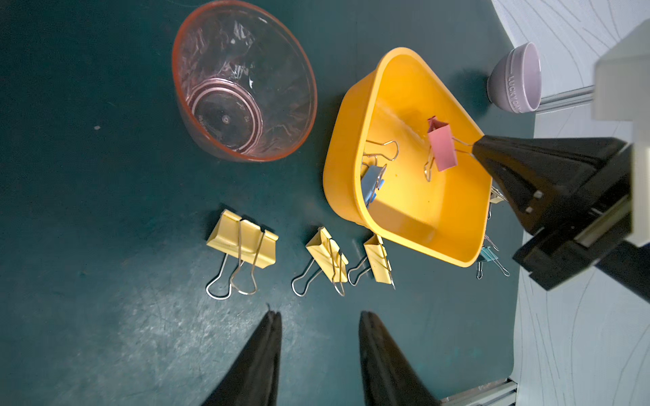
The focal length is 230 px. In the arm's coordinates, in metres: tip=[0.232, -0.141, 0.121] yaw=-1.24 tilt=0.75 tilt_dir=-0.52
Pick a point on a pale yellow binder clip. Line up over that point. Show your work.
Pale yellow binder clip: pixel (238, 237)
Spot straight below the gripper: (246, 265)
Error right in the image: about -0.007 m
Error up in the image: about 0.022 m
Image right, in the arm's axes = (cos(yaw), sin(yaw)) = (cos(-1.24), sin(-1.24)) = (0.325, -0.946)
Image up, in the arm's axes = (-sin(yaw), cos(yaw)) = (0.946, 0.325)
Move = error right * image right + error up * image up = -0.007 * (0.325, -0.946) + 0.022 * (0.946, 0.325) = (0.019, 0.014) m
Target = tip + move = (0.232, -0.141) + (0.019, 0.014) = (0.251, -0.127) m
Length of the move = sqrt(0.019^2 + 0.014^2) = 0.024 m
Already lined up (within 0.02 m)? 0.024 >= 0.02, so no
